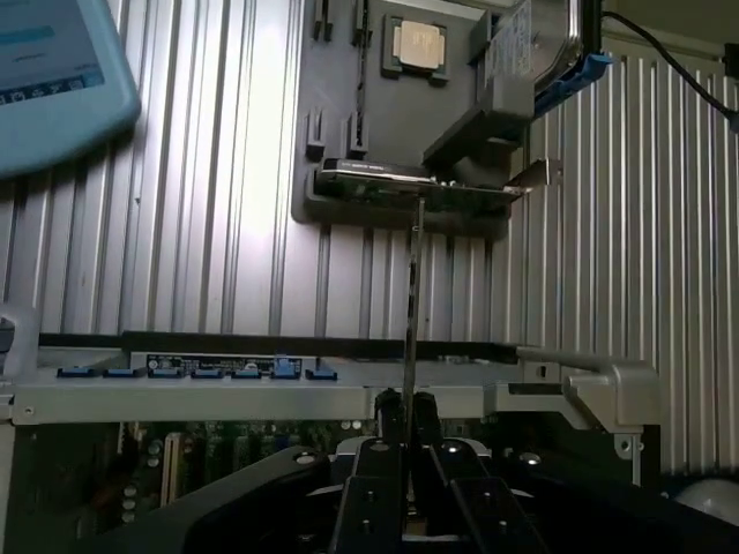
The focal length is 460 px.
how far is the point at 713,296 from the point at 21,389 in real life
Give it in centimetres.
61.6cm
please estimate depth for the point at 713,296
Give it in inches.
19.7in
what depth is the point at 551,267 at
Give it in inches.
17.9in
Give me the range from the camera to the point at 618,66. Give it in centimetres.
49.9cm
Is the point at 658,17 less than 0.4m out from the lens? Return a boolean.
false
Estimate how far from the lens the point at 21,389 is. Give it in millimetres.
196mm
